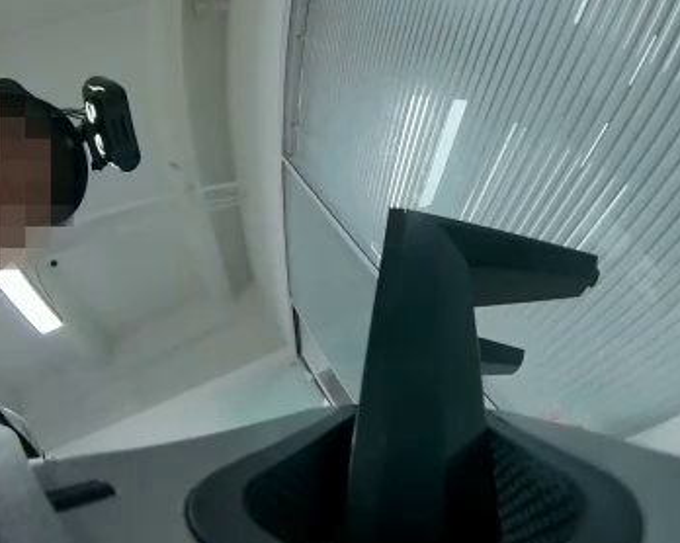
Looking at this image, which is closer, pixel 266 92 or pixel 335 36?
pixel 335 36

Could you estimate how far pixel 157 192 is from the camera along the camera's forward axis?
7.077 feet

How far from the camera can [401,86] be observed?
2.050 feet

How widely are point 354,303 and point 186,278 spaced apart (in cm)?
226.8

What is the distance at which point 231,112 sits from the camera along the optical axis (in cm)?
204.9

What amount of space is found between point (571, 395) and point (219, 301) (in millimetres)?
3186

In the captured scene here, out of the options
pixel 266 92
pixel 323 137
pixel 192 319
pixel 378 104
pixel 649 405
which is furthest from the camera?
pixel 192 319

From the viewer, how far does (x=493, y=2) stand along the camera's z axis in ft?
1.175

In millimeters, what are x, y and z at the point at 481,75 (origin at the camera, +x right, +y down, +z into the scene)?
(243, -366, 439)

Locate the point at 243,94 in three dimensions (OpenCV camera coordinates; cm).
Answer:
(-61.7, -104.7, 164.7)

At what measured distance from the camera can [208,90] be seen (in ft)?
6.257

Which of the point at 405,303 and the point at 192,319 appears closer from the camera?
the point at 405,303

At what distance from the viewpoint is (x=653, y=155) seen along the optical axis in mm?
242

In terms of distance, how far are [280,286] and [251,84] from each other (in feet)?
4.102

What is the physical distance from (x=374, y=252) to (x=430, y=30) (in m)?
0.624

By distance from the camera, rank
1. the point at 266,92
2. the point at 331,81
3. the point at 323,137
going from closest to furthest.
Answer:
the point at 331,81 < the point at 323,137 < the point at 266,92

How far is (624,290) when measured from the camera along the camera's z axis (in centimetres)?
33.0

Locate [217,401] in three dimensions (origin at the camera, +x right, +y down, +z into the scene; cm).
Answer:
(-108.4, 110.3, 245.2)

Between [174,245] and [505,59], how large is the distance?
275.0 cm

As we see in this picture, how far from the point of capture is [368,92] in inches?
29.04

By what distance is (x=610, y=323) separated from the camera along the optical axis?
363 mm

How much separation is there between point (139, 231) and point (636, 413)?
9.742ft

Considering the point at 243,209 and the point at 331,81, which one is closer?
the point at 331,81
